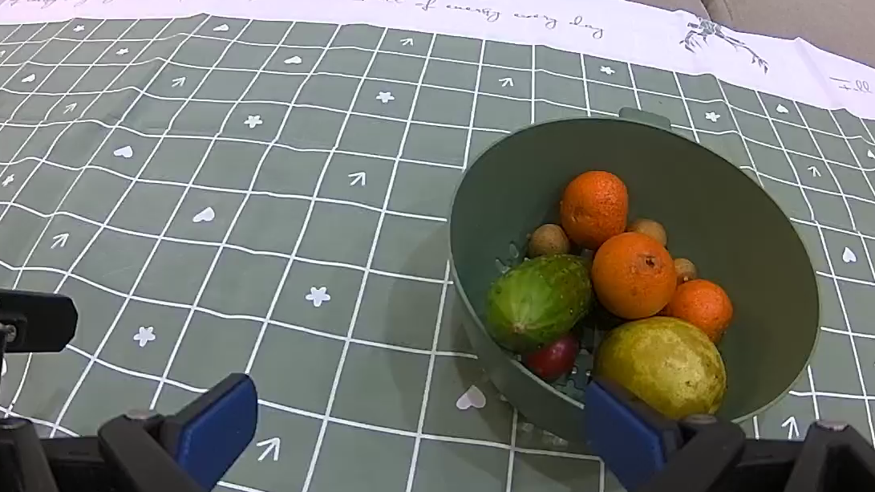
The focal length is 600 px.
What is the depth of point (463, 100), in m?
0.479
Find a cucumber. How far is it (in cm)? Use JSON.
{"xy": [538, 302], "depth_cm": 22.1}
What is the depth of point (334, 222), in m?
0.383
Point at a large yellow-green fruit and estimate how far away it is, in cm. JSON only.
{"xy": [662, 367], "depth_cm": 25.5}
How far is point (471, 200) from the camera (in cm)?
30.5
